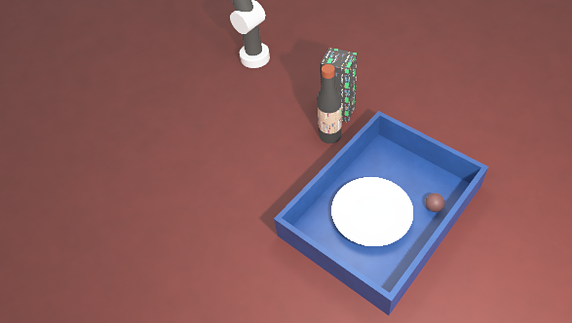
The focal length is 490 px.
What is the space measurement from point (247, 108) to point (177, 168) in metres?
0.264

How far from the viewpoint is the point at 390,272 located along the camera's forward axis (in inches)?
40.57

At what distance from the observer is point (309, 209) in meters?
1.148

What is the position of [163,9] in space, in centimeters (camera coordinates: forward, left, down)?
(172.0, 42.6, -53.2)

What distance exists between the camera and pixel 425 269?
103.1 cm

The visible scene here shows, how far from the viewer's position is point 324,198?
1.163m

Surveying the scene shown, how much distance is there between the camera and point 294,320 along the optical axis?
0.992 meters

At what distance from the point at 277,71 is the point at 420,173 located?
546mm

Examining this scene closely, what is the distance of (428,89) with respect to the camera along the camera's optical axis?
136.0cm

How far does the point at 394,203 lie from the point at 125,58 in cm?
97.2

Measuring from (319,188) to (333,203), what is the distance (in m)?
0.050

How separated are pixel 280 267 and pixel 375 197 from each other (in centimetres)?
27.7

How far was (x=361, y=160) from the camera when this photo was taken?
48.21 inches

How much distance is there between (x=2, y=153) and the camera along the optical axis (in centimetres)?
135.8

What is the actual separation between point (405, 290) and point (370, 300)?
7.6 centimetres

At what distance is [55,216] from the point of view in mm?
1211

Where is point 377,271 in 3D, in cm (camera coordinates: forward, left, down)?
(103.5, -19.6, 23.6)

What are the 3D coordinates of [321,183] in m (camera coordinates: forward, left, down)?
(1.134, -0.083, 0.051)
